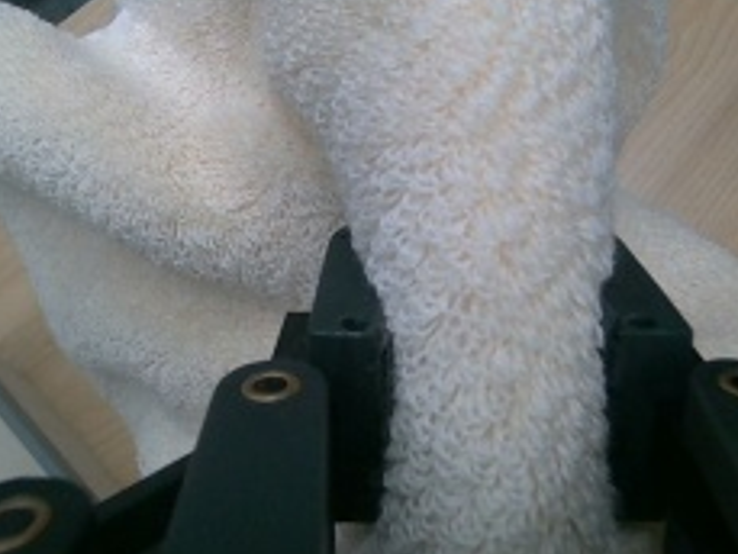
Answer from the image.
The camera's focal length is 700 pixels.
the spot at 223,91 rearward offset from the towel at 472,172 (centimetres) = 4.0
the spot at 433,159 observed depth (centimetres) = 8.2
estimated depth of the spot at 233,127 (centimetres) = 11.8
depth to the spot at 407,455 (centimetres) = 7.7
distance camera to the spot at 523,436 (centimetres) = 7.4
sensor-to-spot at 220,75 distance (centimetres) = 12.1
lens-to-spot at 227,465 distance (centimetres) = 6.3
